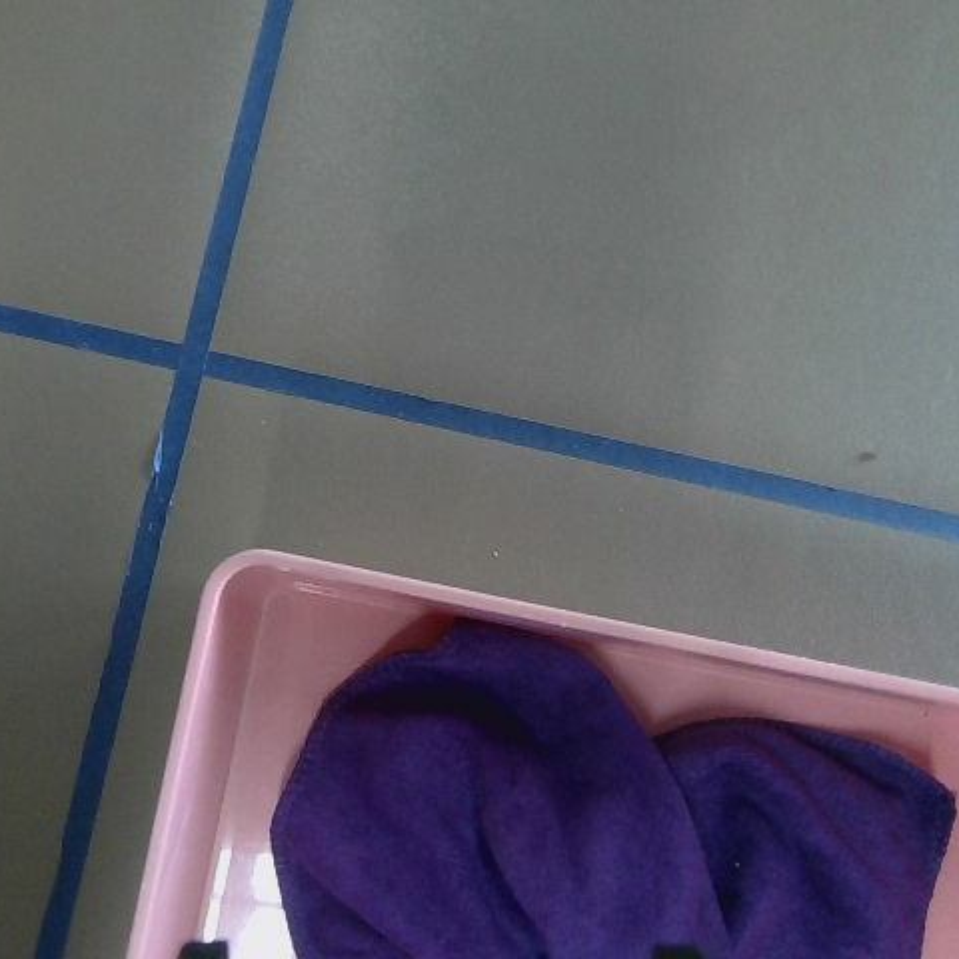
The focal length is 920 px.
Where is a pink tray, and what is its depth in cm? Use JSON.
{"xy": [288, 624], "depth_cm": 34.4}
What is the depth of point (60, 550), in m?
0.345
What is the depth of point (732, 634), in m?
0.352
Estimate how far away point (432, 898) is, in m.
0.315
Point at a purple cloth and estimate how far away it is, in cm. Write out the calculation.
Location: (480, 808)
Endpoints: (286, 790), (944, 790)
Apparent size = 944 - 286 = 658 px
Actual size ≈ 24.0 cm
Distance = focal length * actual size / apparent size = 920 * 24.0 / 658 = 33.6 cm
